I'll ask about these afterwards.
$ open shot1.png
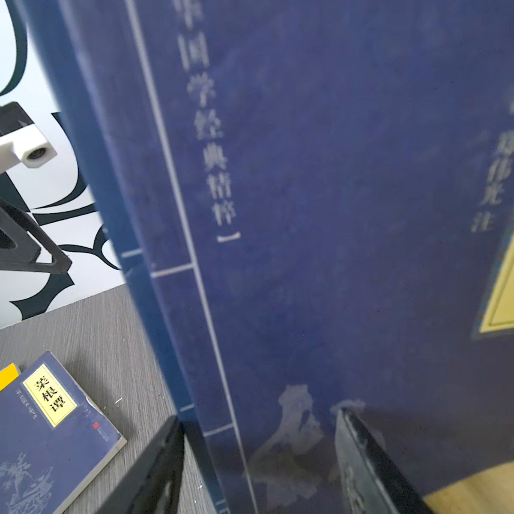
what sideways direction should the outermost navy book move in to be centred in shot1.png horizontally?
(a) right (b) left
(a)
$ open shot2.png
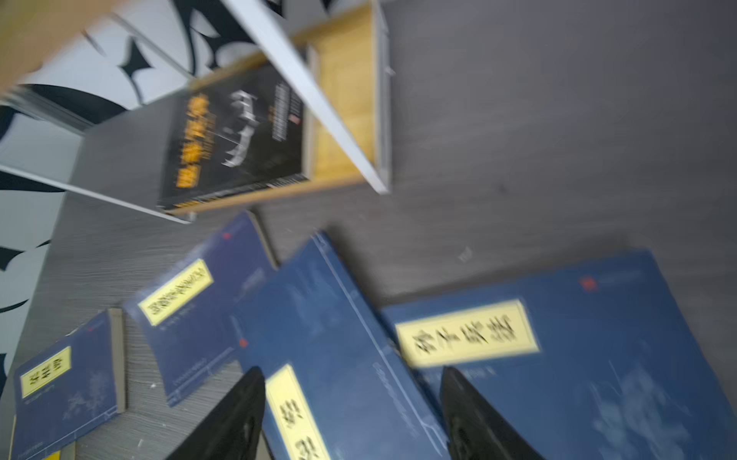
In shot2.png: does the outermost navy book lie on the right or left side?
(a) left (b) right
(b)
